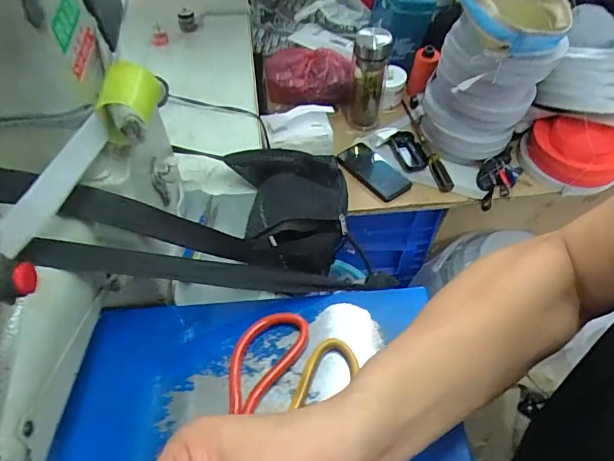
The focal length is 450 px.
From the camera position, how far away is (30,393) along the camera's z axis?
0.277m

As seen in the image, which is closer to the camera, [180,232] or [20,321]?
[20,321]

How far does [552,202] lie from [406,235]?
0.351m

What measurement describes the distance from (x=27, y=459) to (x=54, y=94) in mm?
231

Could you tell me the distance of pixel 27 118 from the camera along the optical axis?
0.309 metres

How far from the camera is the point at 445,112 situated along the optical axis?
3.431ft

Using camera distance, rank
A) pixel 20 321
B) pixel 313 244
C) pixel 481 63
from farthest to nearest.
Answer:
1. pixel 481 63
2. pixel 313 244
3. pixel 20 321

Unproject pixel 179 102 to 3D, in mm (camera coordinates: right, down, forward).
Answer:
(-194, -194, 690)

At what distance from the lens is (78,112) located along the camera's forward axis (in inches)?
12.69

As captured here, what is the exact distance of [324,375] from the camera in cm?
39.1

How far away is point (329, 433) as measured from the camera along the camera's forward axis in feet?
0.766

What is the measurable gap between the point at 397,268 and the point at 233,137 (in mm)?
628

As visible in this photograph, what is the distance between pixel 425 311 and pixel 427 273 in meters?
0.773

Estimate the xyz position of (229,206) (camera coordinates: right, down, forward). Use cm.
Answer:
(-9.6, -3.0, 56.3)

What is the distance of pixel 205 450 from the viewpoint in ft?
0.756

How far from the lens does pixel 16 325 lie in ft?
0.924

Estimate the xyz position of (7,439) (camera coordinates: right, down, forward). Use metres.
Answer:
(-0.168, 0.117, 0.255)

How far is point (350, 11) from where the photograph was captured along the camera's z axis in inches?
53.29

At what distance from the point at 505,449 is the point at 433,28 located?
1161mm

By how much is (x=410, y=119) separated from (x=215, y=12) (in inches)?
20.24

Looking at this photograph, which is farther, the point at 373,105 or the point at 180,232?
the point at 373,105

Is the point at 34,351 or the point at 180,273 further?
the point at 180,273

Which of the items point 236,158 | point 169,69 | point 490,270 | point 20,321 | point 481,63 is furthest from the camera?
point 169,69
